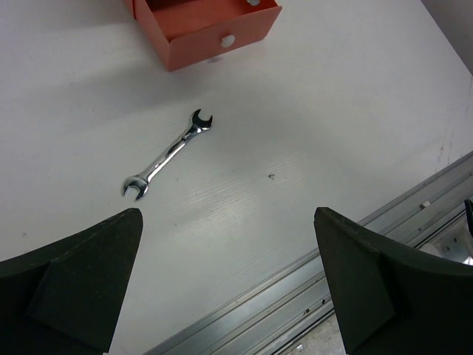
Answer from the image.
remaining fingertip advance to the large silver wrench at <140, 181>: 14 centimeters.
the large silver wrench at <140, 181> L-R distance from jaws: Left: 11 centimeters.
